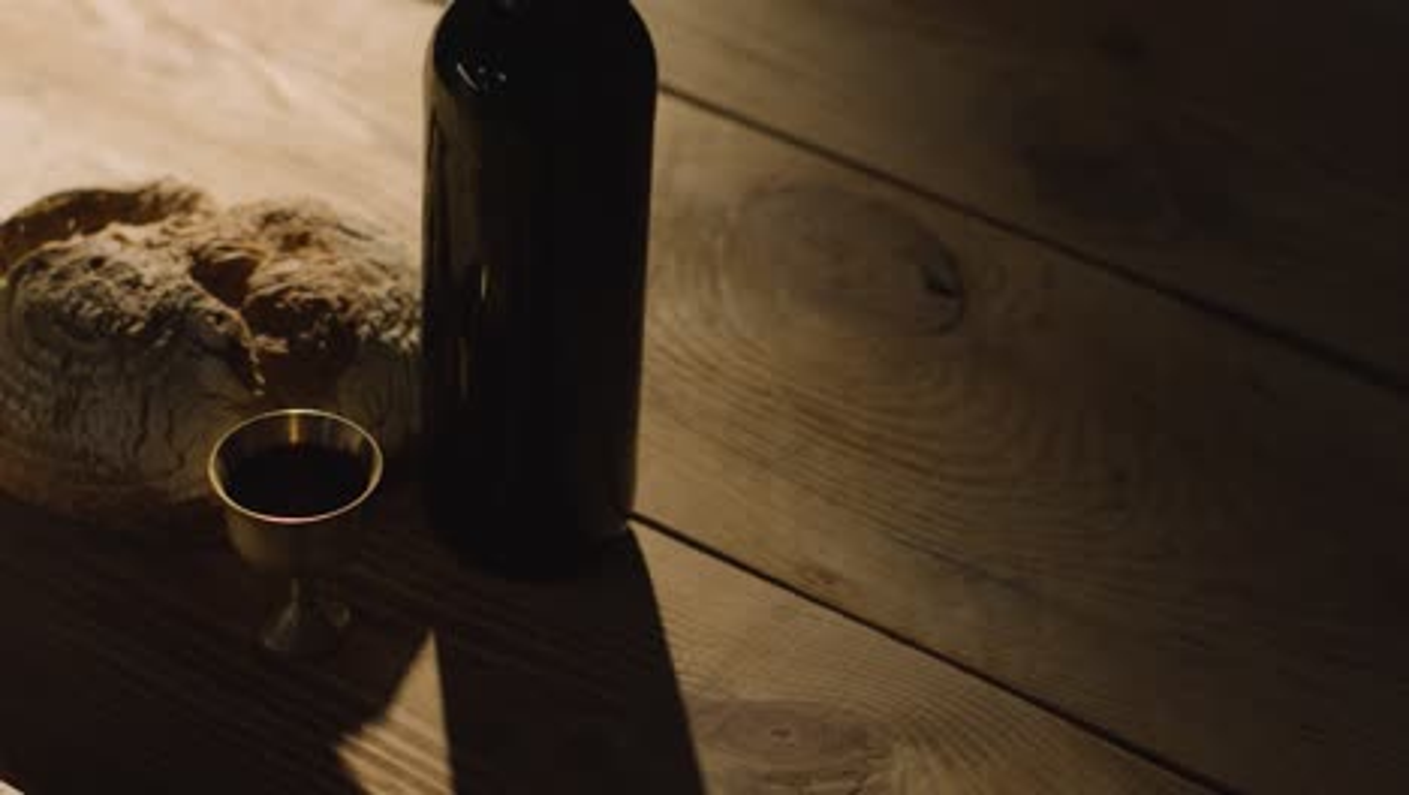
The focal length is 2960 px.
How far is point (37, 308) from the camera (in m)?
1.021
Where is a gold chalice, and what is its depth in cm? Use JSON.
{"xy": [296, 513], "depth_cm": 99.2}
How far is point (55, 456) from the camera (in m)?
1.030
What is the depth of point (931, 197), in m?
1.249
